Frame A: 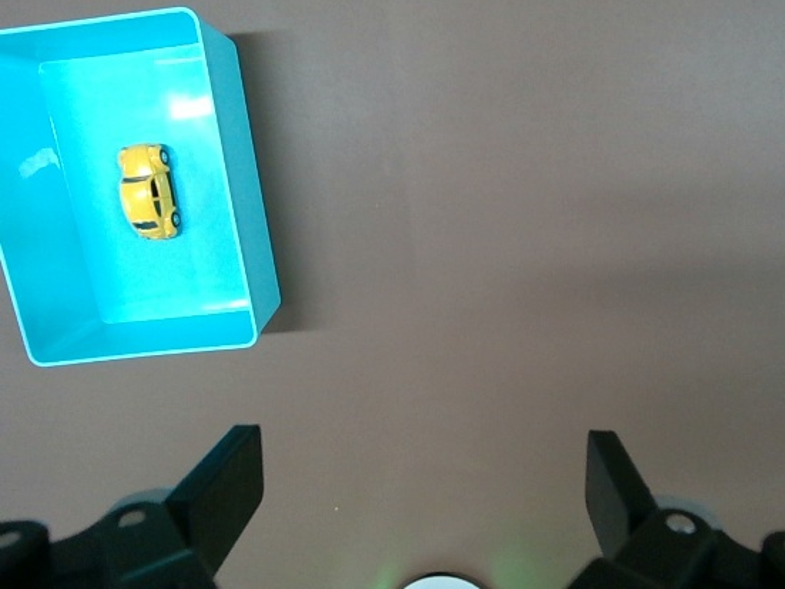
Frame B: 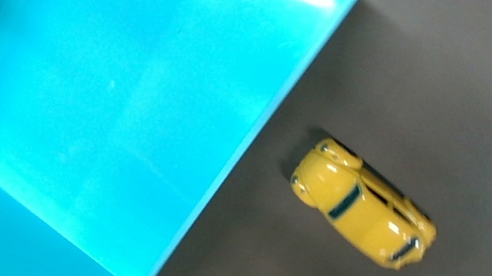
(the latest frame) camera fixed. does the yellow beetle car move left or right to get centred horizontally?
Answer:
left
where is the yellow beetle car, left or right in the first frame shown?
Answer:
left
